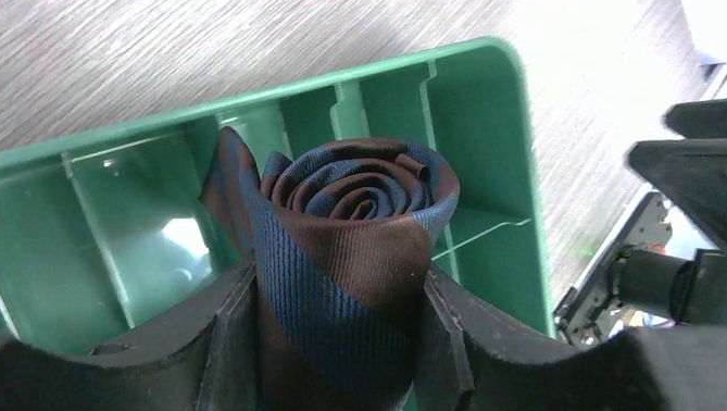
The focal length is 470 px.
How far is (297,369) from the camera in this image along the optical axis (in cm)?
11.0

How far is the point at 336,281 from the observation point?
0.329 ft

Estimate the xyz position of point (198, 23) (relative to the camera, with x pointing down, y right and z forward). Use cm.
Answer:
(-10.2, -9.2, 25.6)

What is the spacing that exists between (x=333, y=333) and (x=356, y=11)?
0.847 feet

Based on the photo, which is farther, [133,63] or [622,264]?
[622,264]

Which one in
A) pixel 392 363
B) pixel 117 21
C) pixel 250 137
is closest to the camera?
pixel 392 363

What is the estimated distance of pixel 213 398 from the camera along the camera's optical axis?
0.08m

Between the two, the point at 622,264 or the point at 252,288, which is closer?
the point at 252,288

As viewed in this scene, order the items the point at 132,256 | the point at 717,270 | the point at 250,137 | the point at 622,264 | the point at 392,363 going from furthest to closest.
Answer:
the point at 622,264
the point at 717,270
the point at 250,137
the point at 132,256
the point at 392,363

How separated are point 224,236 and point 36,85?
123mm

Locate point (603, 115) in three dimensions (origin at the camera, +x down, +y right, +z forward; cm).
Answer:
(-9.0, 24.0, 47.5)

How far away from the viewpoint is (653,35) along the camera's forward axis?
1.660ft

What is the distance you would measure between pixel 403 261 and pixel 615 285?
1.550 feet

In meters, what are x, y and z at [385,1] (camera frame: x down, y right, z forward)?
(-0.140, 0.015, 0.321)

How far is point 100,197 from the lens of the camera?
242 millimetres

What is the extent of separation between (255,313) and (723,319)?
1.455 ft

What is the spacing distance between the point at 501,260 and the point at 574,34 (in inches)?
9.32

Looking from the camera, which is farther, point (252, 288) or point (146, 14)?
point (146, 14)

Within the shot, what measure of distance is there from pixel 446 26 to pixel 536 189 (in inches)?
5.59

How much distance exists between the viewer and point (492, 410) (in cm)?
6.2

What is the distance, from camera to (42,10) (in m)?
0.22

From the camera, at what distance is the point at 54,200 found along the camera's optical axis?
9.06 inches

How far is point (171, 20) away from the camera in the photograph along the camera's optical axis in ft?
0.81
